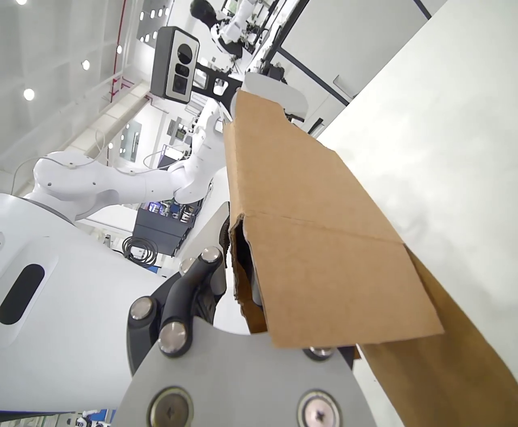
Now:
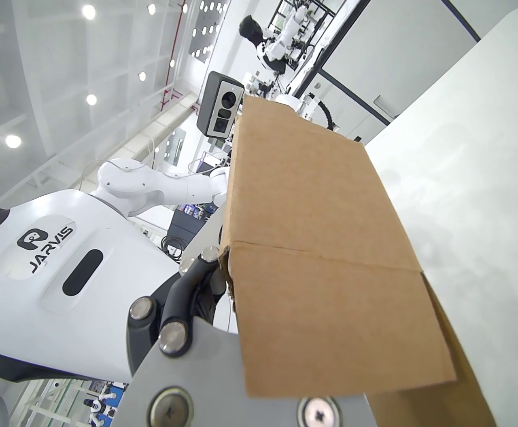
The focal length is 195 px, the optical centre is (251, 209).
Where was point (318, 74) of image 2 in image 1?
[277, 53]
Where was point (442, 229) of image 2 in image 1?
[410, 200]
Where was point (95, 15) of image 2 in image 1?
[29, 1]
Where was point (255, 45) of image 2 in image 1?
[209, 27]
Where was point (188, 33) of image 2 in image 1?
[135, 16]
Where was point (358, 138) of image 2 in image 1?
[320, 120]
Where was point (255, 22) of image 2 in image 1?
[207, 2]
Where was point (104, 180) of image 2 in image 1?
[43, 180]
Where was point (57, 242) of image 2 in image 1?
out of view
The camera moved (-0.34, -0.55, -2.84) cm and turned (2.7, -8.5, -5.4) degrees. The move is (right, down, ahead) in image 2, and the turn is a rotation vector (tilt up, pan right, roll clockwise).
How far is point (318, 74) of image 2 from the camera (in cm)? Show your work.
In image 1: (277, 53)
Lens distortion: too large to triangulate
Estimated depth ≈ 67.1 cm
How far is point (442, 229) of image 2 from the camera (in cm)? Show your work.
In image 1: (410, 200)
Lens distortion: too large to triangulate
Estimated depth ≈ 29.1 cm
